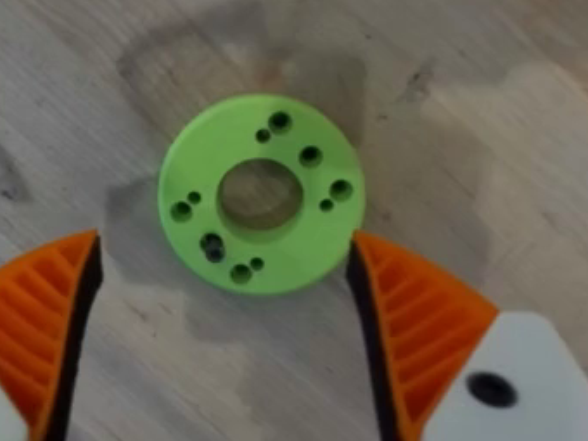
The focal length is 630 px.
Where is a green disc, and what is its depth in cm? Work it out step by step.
Pixel: (255, 262)
Edge pixels: (158, 194), (364, 194)
Size in the image = 364 - 158 = 206 px
Actual size ~ 8.8 cm
Depth = focal length * actual size / size in the image = 630 * 8.8 / 206 = 26.9 cm
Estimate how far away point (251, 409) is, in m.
0.323
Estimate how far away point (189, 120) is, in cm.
28.5
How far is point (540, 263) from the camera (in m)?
0.287
